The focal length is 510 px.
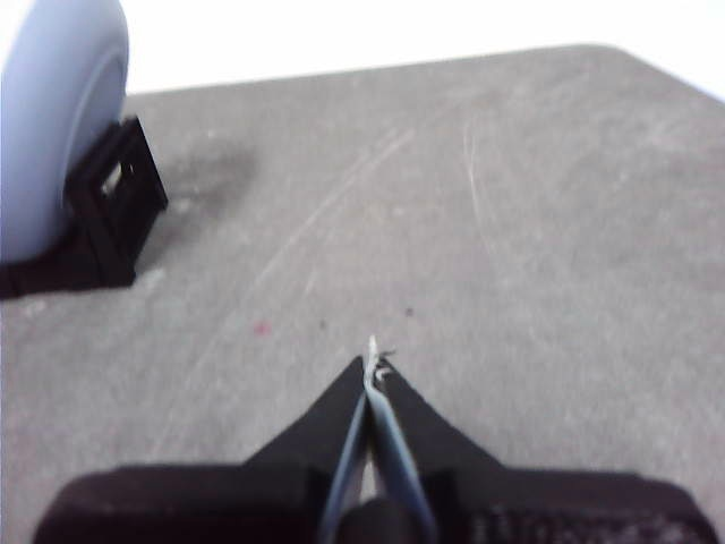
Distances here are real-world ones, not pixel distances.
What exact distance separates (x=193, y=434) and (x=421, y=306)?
14.5 cm

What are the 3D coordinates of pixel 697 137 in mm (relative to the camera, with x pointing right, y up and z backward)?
(300, 122, -472)

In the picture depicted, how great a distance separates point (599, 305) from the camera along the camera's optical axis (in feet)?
0.986

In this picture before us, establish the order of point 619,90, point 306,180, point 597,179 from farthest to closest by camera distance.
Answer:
1. point 619,90
2. point 306,180
3. point 597,179

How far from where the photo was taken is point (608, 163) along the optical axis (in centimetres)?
44.3

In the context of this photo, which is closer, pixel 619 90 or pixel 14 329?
pixel 14 329

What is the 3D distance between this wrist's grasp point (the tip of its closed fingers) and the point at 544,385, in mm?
154

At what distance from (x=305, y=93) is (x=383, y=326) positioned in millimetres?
454

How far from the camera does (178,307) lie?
329mm

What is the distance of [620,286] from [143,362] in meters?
0.285

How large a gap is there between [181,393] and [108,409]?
37 mm

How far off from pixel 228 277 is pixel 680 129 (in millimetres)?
439

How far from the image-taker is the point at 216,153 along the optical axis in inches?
20.80

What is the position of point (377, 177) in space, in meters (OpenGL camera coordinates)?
(0.006, 0.084, -0.458)

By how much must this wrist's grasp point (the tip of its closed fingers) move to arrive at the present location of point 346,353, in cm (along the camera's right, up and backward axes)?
(-1.4, -2.1, -15.3)

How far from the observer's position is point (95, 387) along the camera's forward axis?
27.9cm

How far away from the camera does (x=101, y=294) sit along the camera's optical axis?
1.142 ft

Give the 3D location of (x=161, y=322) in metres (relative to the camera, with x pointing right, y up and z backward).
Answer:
(-0.131, -0.032, -0.319)

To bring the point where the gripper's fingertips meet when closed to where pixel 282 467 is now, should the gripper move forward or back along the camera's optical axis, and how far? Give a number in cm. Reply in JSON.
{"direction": "back", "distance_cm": 7.6}

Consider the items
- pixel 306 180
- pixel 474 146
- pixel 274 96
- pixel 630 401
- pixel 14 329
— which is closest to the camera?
pixel 630 401

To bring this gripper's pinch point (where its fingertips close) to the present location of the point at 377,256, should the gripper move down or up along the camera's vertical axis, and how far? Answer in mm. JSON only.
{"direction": "up", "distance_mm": 36}

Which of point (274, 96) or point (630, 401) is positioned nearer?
point (630, 401)

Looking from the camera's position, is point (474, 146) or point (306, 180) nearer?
point (306, 180)

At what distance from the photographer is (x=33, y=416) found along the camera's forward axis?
0.871ft

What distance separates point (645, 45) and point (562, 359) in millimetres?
655

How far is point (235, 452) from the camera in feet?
0.789

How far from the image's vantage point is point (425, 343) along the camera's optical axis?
0.287 meters
